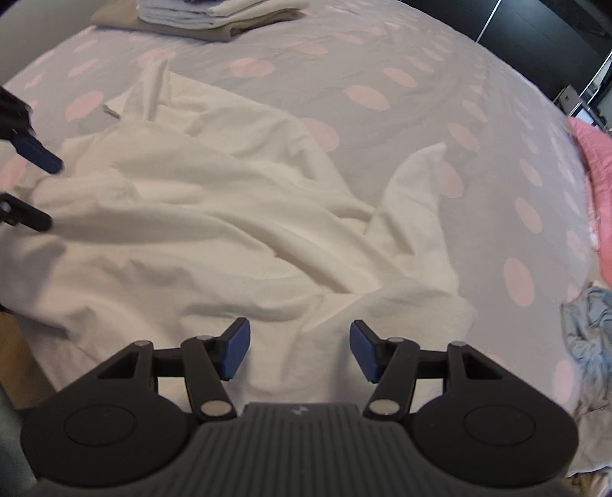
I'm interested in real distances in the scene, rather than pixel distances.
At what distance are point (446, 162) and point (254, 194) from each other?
11.07 inches

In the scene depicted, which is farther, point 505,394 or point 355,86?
point 355,86

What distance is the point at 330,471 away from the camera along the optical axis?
0.128ft

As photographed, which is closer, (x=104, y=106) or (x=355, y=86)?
(x=104, y=106)

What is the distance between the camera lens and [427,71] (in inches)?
19.47

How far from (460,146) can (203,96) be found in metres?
0.386

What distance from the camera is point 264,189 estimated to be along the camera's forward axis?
0.253 m

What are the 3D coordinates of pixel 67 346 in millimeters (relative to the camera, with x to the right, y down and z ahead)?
(-211, 78, 182)

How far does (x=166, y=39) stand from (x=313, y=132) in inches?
15.42

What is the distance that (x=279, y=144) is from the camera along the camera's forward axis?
29.7 cm

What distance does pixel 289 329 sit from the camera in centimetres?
19.3

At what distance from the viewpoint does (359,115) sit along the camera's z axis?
0.357 meters

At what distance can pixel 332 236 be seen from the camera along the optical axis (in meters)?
0.237

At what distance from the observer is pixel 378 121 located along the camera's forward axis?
0.360m

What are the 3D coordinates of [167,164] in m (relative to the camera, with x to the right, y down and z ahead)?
(-0.120, -0.084, 0.223)

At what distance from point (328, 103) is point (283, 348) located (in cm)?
32.7

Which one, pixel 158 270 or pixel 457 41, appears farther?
pixel 457 41
